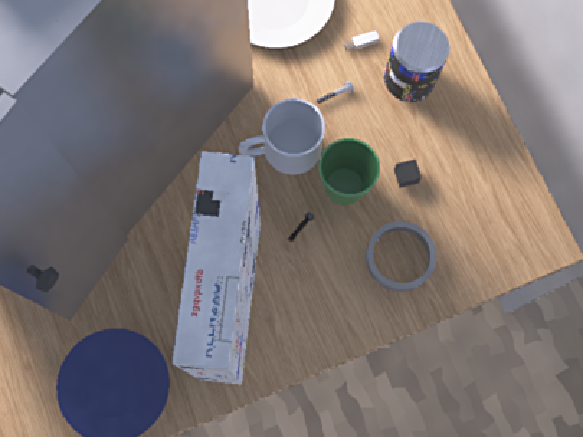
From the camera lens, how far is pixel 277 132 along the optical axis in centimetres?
116.3

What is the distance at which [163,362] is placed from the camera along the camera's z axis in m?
1.073

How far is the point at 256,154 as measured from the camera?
1.137 metres

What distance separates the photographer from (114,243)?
1080 mm

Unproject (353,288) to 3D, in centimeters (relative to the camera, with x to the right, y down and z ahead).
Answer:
(8.3, 9.3, 111.6)

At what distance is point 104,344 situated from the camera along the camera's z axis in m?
1.082

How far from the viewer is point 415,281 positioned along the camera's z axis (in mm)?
1095

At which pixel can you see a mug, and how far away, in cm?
(290,135), 116.2 cm

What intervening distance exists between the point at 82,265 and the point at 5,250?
232 millimetres

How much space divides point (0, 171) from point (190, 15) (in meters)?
0.264

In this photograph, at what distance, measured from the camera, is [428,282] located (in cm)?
111.9

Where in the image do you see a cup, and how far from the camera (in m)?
(349, 170), 1.151 m

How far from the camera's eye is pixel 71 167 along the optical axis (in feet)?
2.669

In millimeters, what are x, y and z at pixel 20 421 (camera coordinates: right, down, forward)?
(-346, 260, 1067)

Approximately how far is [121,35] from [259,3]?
50.9cm
